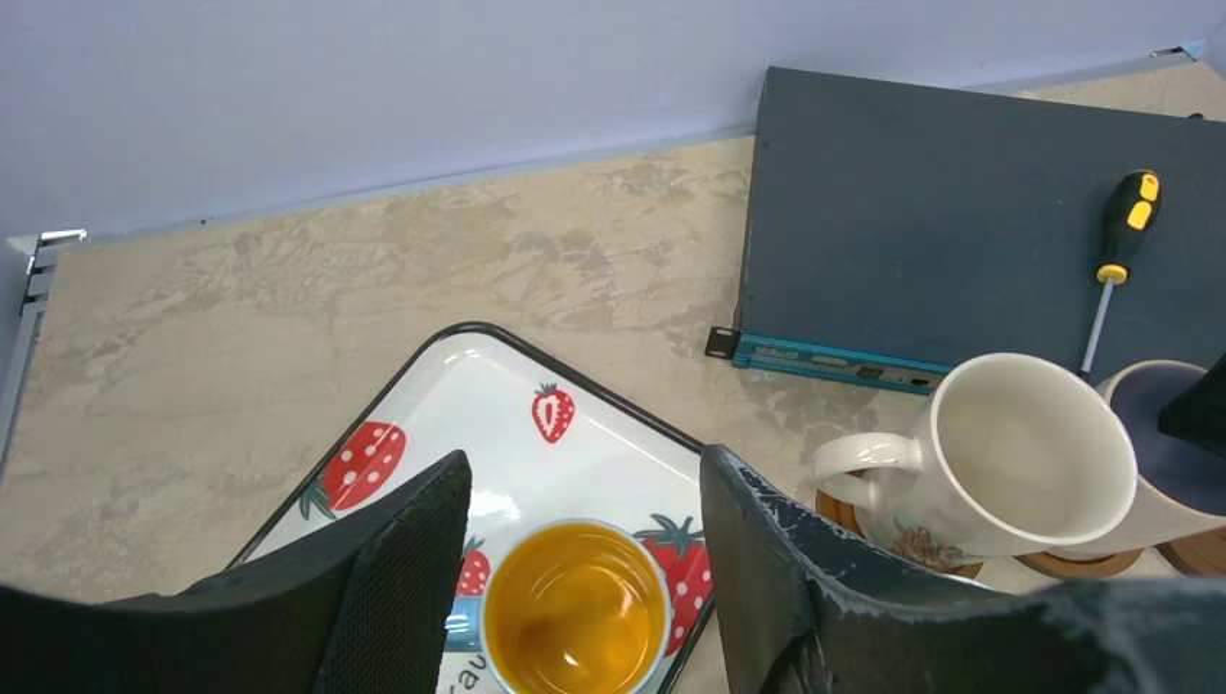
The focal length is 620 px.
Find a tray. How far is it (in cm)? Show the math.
Pixel: (573, 454)
Endpoints: (469, 593), (543, 352)
Apparent size = √((543 − 469)² + (593 − 352)²) = 252 px
Physical size ≈ 16.9 cm
Distance from the camera = focal length × physical size ÷ apparent size = 620 × 16.9 ÷ 252 = 41.6 cm
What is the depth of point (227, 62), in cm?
44.8
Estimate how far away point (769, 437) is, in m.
0.440
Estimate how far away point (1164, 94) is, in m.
0.611
